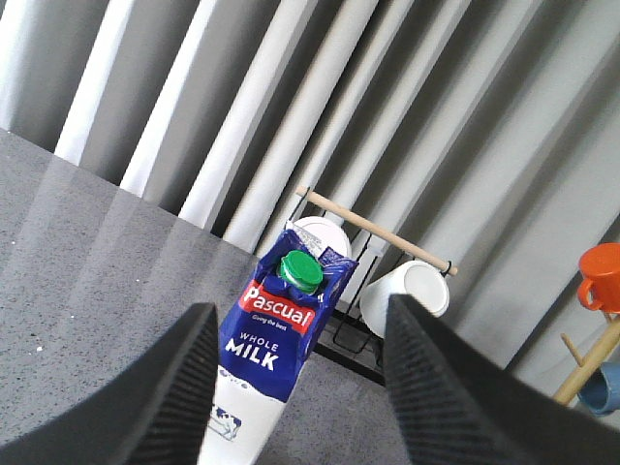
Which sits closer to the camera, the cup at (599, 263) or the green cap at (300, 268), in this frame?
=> The green cap.
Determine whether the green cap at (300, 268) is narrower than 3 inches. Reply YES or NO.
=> YES.
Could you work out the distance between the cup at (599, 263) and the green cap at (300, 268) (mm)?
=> 507 millimeters.
